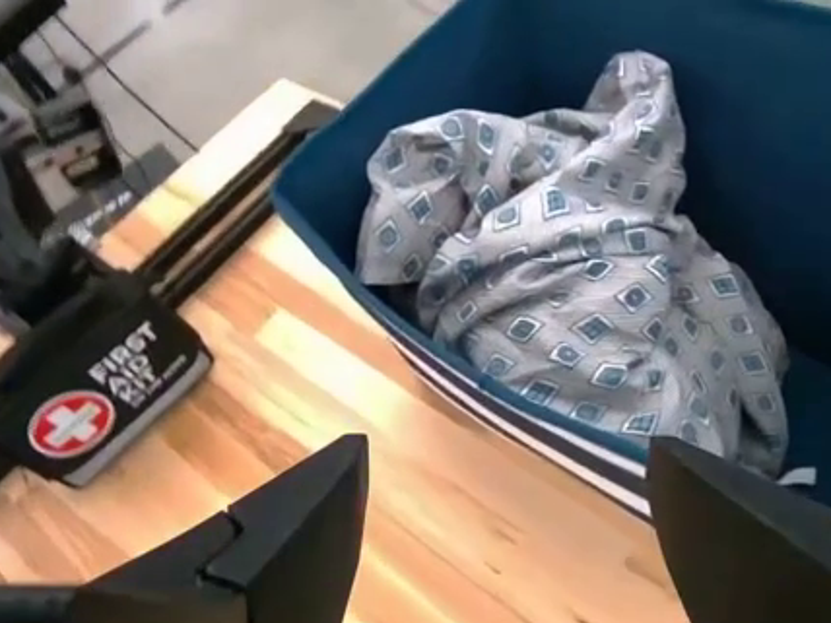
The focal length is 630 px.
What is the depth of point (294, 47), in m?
2.366
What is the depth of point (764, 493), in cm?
8.0
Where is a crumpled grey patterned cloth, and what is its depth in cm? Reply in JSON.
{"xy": [583, 272], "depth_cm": 36.8}
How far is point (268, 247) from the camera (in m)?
0.706
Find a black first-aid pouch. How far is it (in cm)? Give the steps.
Location: (99, 396)
Edges: (5, 455), (167, 307)
Span in the image = √((167 − 5)² + (455 − 307)²) = 219 px
Actual span ≈ 17.5 cm
Depth = focal length × actual span ÷ span in the image = 630 × 17.5 ÷ 219 = 50.3 cm
